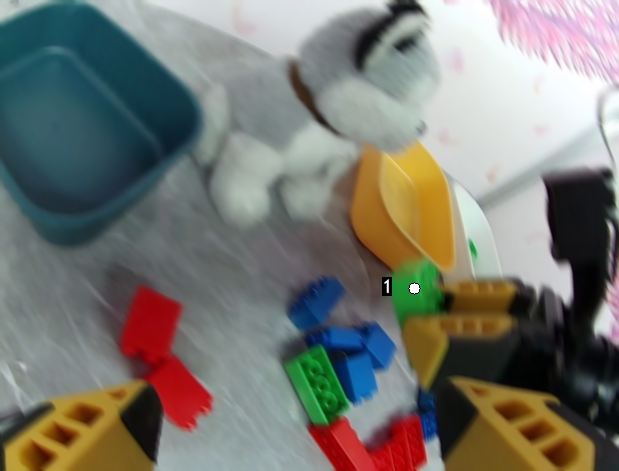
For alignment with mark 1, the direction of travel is right.
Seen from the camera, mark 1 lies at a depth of 6.6 inches.
